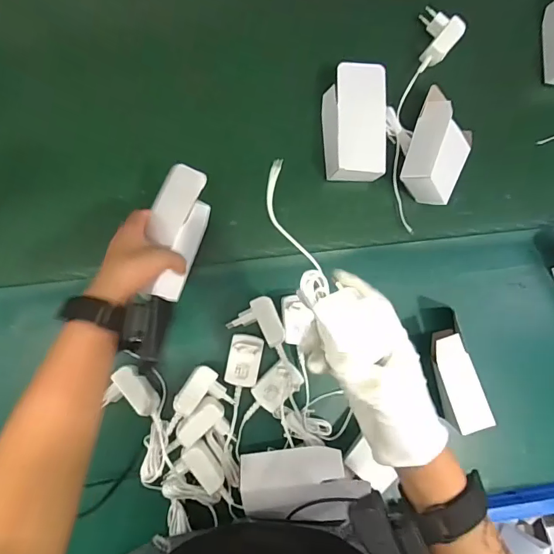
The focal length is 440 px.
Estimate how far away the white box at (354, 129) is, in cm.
56.6
